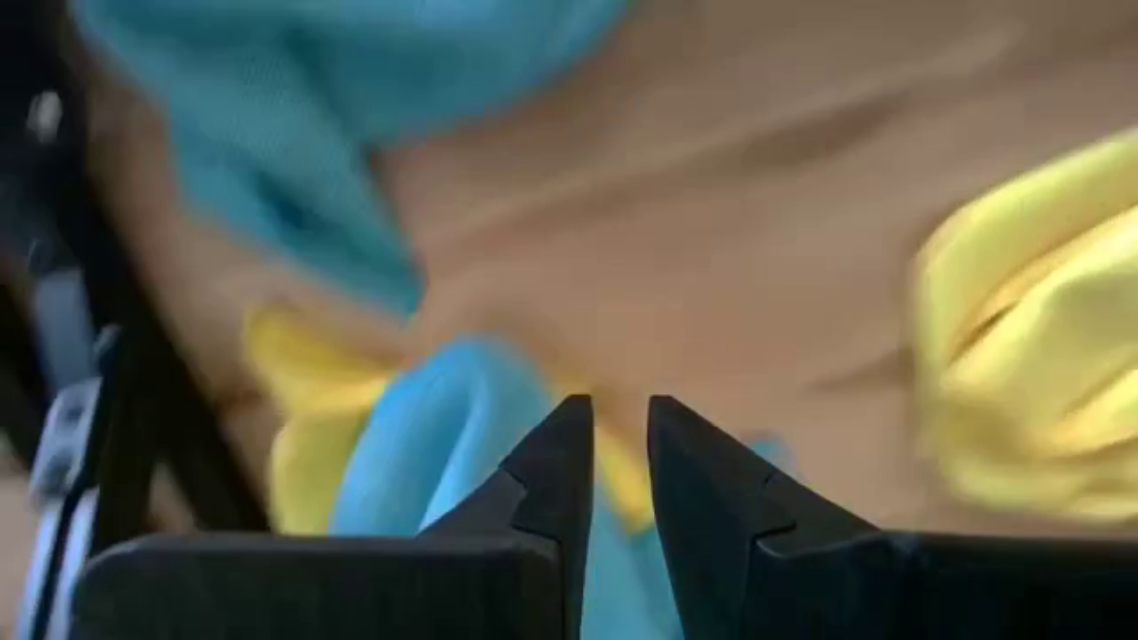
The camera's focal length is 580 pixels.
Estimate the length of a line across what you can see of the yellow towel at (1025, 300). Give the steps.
True size ≈ 13.0 cm
Edges: (1025, 175), (1025, 509)
Apparent size = 509 − 175 = 334 px
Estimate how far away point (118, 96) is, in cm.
20.2
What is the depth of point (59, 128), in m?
0.189
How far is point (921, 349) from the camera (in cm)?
22.7
